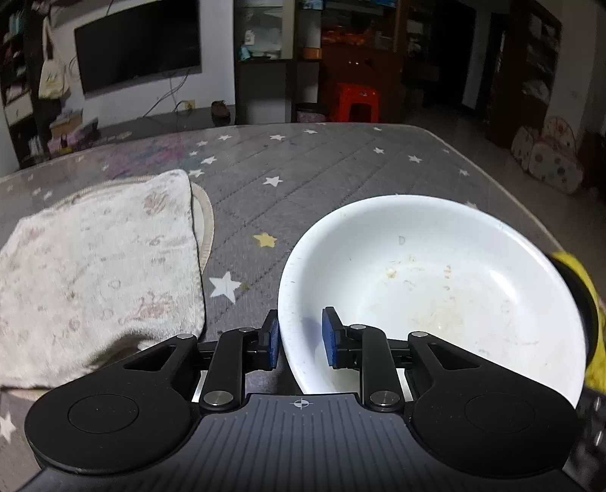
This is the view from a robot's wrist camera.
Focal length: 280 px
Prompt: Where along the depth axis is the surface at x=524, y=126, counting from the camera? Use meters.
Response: It's 2.393 m away.

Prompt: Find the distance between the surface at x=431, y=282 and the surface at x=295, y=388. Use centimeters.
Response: I'd say 12.6 cm.

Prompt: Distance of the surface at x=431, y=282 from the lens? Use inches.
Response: 7.8 in.

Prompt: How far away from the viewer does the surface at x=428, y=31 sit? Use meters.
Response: It's about 2.972 m away.

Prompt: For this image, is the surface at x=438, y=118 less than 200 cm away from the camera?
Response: No.

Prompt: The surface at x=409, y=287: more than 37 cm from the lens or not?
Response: No.

